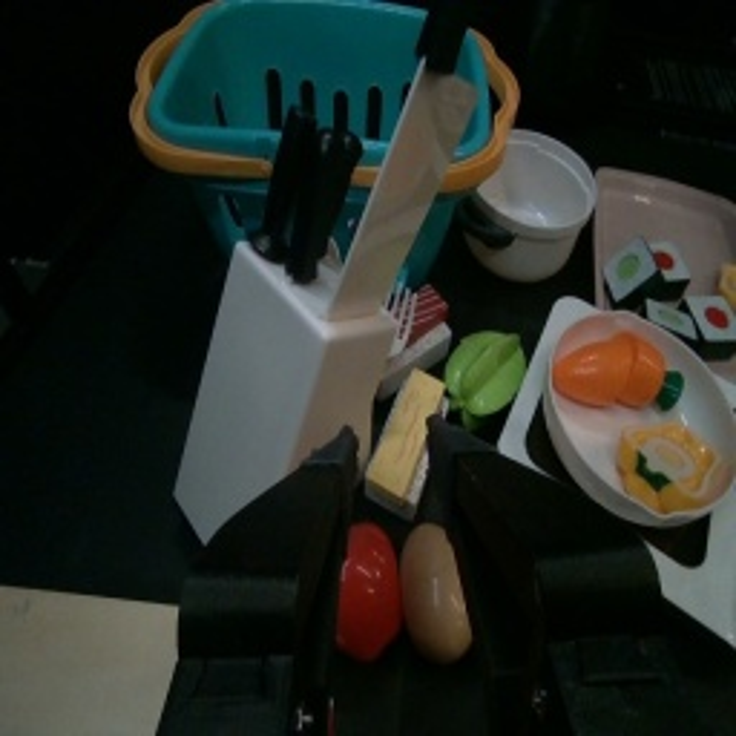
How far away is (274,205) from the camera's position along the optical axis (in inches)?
9.16

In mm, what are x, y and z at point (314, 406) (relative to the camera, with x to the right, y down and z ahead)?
(-28, 13, 227)

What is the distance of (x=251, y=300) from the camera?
238mm

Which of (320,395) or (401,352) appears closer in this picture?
(320,395)

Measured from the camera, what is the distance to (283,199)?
22.9 centimetres

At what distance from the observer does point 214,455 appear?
0.273 meters

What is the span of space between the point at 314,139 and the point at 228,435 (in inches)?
5.32

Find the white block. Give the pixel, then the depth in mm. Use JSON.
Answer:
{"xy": [283, 363], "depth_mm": 230}

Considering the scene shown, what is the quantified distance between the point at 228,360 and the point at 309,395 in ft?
0.202

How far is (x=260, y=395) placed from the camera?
24.3cm

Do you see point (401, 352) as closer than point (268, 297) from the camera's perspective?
No

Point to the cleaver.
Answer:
[412,182]

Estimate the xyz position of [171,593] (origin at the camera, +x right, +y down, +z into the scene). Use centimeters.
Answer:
(-12.8, 10.8, 29.0)

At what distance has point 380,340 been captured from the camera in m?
0.244

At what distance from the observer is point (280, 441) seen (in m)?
0.237

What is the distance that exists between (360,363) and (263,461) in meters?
0.067

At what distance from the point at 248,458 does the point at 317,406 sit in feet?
0.173

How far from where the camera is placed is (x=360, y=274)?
218 mm
